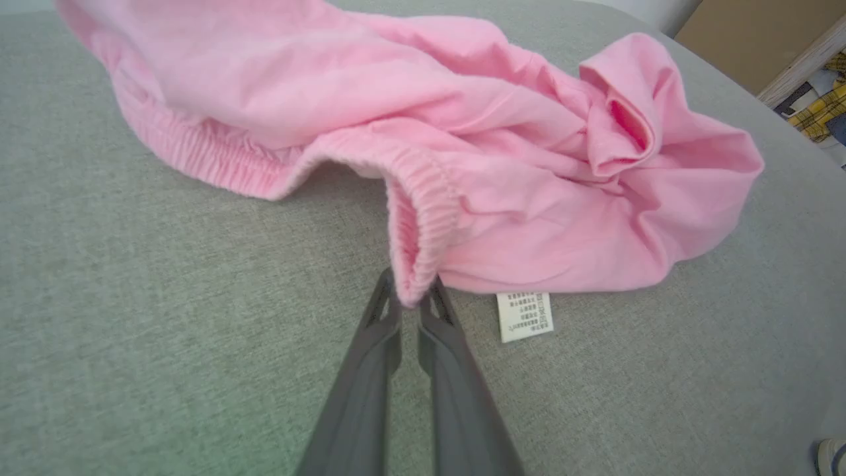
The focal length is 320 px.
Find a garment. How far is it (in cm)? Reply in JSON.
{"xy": [502, 119], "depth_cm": 12.6}
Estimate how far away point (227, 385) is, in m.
0.102
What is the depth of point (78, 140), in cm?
13.2
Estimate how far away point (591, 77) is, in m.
0.153
